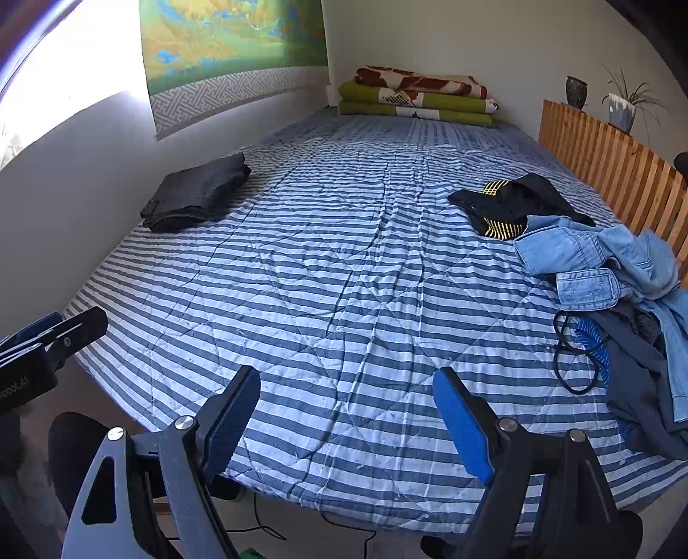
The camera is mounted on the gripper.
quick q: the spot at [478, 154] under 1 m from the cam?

Yes.

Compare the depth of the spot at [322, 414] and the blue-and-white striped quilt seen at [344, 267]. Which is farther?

blue-and-white striped quilt seen at [344, 267]

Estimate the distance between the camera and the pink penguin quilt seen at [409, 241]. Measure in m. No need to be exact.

Not in this picture.

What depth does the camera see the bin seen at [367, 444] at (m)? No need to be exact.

Not in the image.

